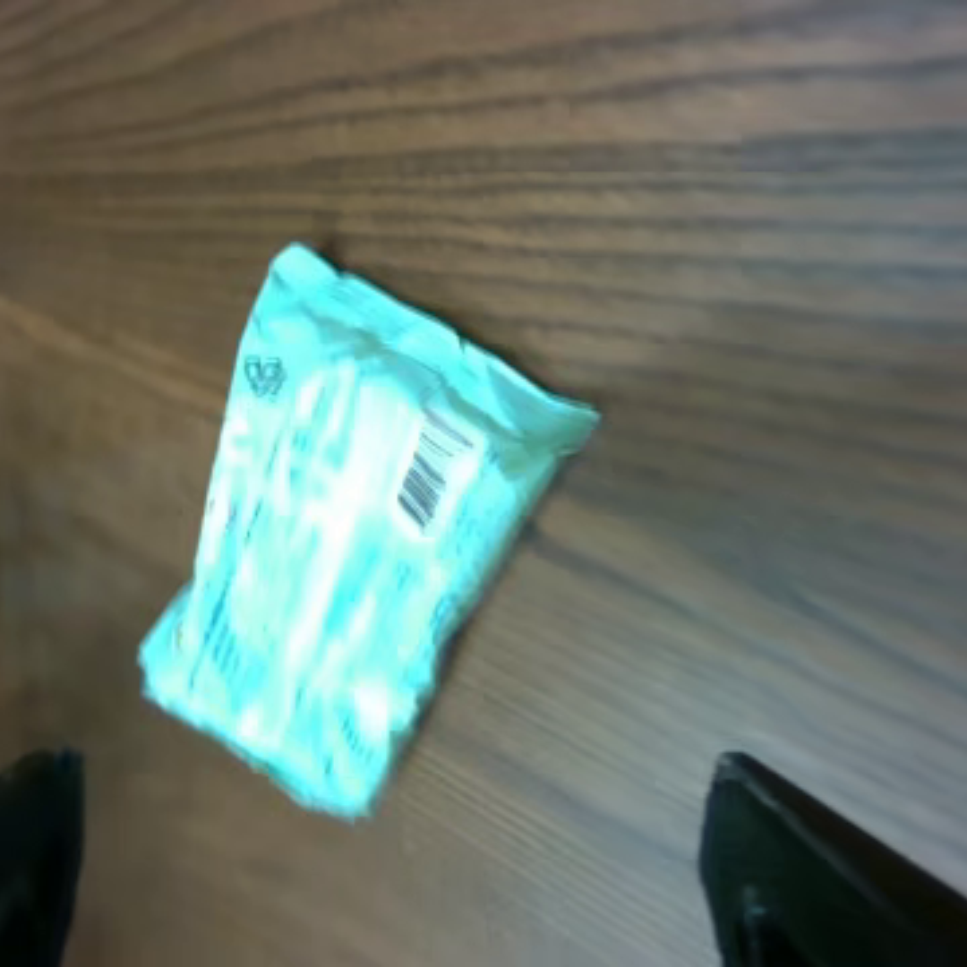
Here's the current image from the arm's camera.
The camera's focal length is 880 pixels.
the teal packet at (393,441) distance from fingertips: 4 inches.
